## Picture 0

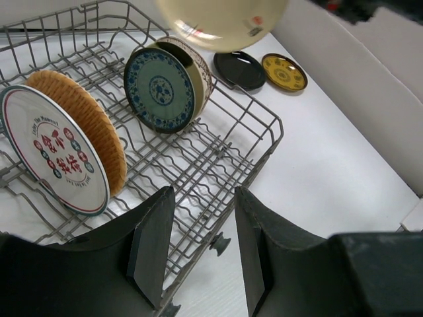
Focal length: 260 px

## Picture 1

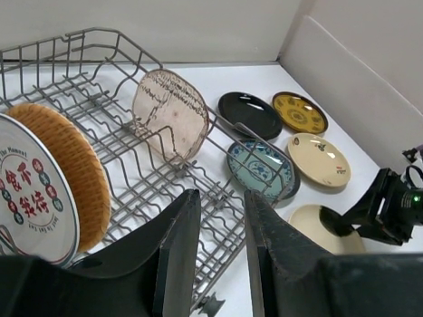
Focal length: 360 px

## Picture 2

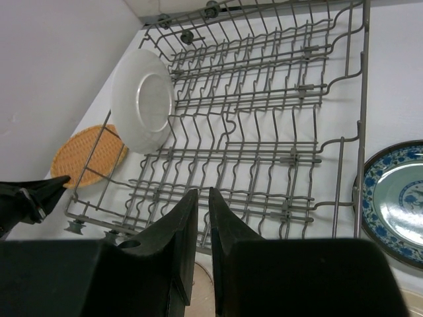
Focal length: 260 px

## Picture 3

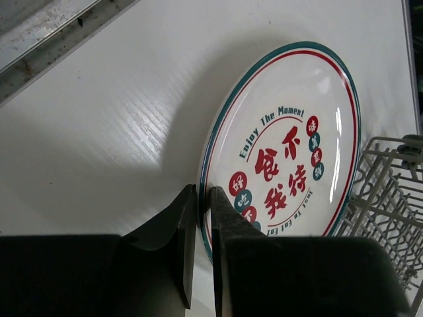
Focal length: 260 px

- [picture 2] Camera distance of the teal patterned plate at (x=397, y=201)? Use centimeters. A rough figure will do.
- 30cm
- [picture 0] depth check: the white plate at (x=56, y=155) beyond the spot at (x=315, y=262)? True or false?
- true
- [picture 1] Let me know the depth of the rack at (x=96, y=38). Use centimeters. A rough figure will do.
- 70cm
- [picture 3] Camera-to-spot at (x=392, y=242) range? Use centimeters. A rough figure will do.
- 37cm
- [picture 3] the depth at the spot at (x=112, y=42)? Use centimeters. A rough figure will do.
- 11cm
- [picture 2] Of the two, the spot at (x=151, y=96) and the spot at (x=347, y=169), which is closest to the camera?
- the spot at (x=347, y=169)
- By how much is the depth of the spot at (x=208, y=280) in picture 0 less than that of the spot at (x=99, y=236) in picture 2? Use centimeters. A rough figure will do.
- 11cm
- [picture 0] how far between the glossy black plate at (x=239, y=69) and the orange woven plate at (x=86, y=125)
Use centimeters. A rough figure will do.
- 49cm
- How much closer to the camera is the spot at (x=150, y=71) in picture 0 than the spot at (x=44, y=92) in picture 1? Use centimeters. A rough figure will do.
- 18cm
